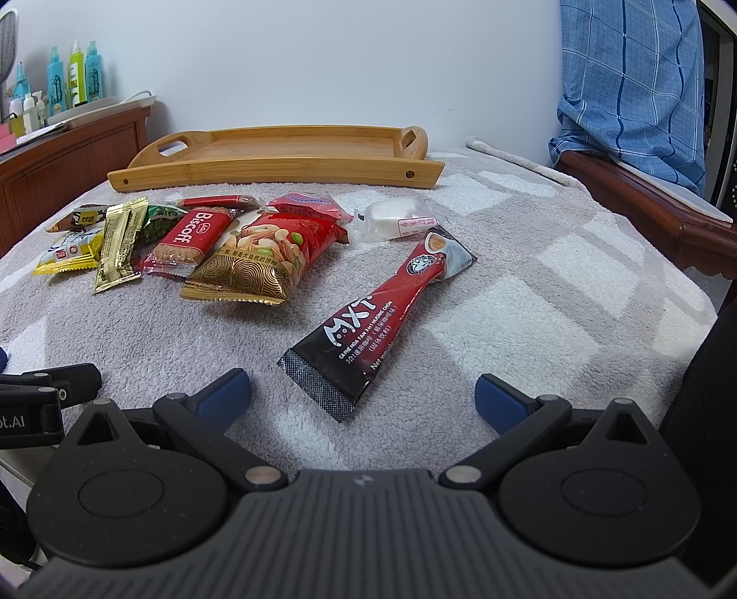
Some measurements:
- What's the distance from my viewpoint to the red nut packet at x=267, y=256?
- 16.2 centimeters
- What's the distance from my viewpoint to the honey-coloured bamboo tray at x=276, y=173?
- 31.2 centimeters
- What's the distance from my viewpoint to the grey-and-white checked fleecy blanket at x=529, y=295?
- 20.1 centimeters
